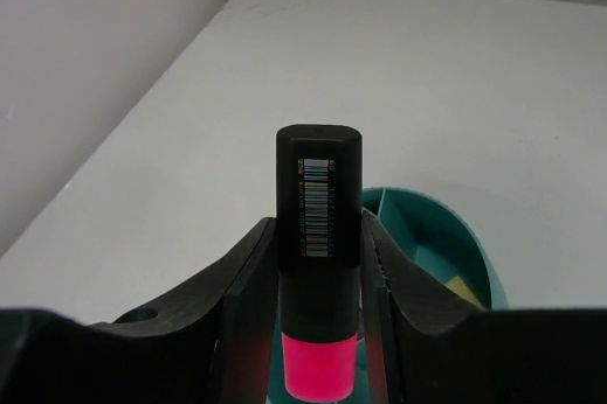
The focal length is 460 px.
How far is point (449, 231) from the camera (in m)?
0.293
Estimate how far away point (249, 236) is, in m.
0.123
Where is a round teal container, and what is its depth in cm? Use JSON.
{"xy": [433, 236], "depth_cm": 32.0}
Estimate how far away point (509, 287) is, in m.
0.315
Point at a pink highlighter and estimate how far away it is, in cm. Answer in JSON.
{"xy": [318, 157], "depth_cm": 12.8}
